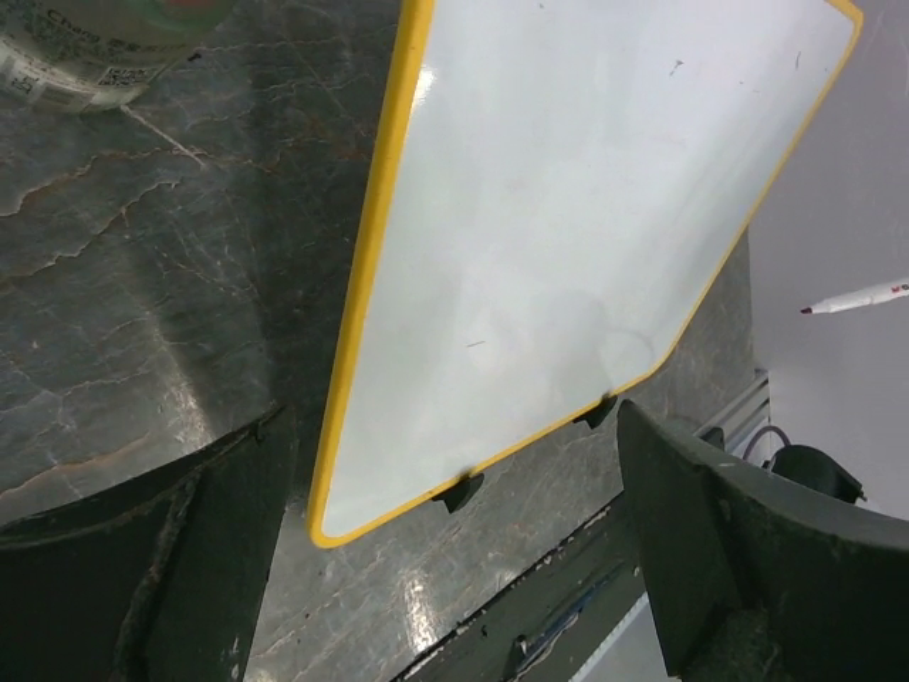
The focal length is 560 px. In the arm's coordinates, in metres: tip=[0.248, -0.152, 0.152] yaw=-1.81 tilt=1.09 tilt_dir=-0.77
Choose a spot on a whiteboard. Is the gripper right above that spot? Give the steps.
Whiteboard: at (578, 152)
Going straight down, the gripper lands at: (321, 398)
Gap right in the image ≈ 0.075 m
Gap up in the image ≈ 0.091 m
Image right, in the arm's axes = (cos(yaw), sin(yaw)) = (cos(-1.81), sin(-1.81)) = (-0.237, -0.972)
Image up, in the arm's axes = (-sin(yaw), cos(yaw)) = (0.972, -0.237)
Move = gap right × image right + gap up × image up = 0.075 × (-0.237, -0.972) + 0.091 × (0.972, -0.237) = (0.071, -0.094) m
New position = tip + move = (0.248, -0.152) + (0.071, -0.094) = (0.319, -0.246) m
Length of the move = √(0.071² + (-0.094)²) = 0.118 m
Lined up (within 0.02 m)? 0.118 ≥ 0.02, so no
